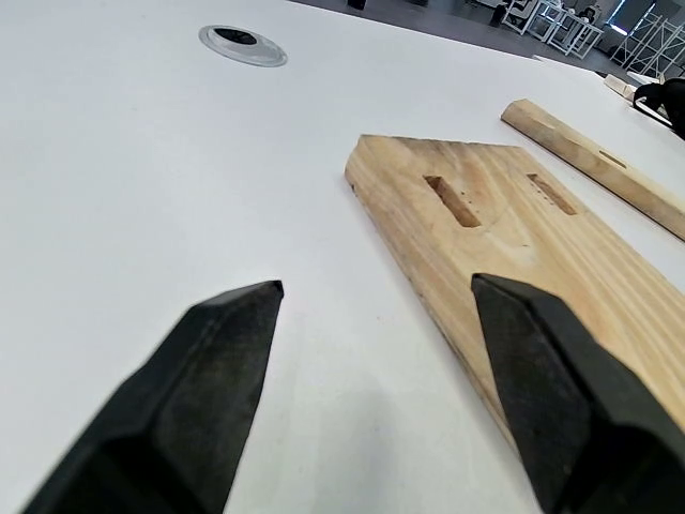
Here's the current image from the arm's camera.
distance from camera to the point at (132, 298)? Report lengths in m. 0.12 m
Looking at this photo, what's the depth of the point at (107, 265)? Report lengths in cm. 12 cm
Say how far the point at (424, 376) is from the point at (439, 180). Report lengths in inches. 4 in
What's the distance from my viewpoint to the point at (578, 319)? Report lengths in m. 0.06 m
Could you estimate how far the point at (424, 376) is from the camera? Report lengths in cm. 14 cm
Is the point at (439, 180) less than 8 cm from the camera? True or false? false
